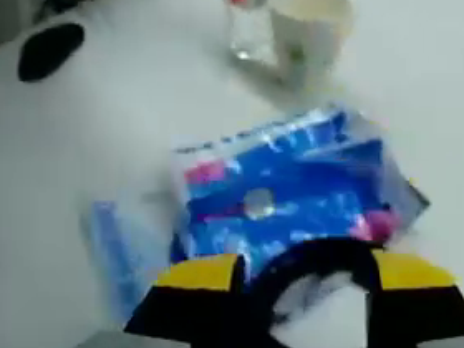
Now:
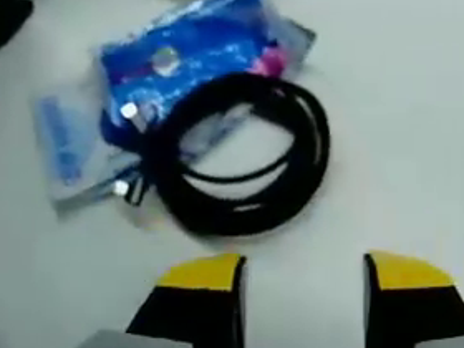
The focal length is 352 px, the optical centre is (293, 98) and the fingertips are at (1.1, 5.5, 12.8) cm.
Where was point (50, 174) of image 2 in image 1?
[109, 308]
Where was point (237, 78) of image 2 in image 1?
[340, 243]
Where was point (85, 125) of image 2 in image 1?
[150, 247]
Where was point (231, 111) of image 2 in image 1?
[329, 277]
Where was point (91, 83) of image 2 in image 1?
[161, 199]
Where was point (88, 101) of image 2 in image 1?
[155, 219]
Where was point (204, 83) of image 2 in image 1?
[302, 243]
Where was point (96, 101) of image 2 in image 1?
[167, 223]
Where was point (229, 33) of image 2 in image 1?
[335, 182]
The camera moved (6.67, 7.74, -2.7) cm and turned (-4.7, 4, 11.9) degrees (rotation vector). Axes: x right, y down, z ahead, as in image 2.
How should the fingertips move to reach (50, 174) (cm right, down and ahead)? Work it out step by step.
In image 1: (109, 308)
Lens distortion: too large to triangulate
Depth by eye ≈ 18.0 cm
Right of the camera ≈ -15.4 cm
Down from the camera ≈ 4.8 cm
Offset = (right, down, depth) - fingertips = (-15.4, 4.8, 18.0) - (1.1, 5.5, 12.8) = (-16.5, -0.7, 5.2) cm
Between the fingers? no
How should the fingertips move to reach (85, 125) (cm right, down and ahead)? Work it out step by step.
In image 1: (150, 247)
Lens distortion: too large to triangulate
Depth by eye ≈ 22.1 cm
Right of the camera ≈ -15.0 cm
Down from the camera ≈ 1.9 cm
Offset = (right, down, depth) - fingertips = (-15.0, 1.9, 22.1) - (1.1, 5.5, 12.8) = (-16.1, -3.6, 9.3) cm
Between the fingers? no
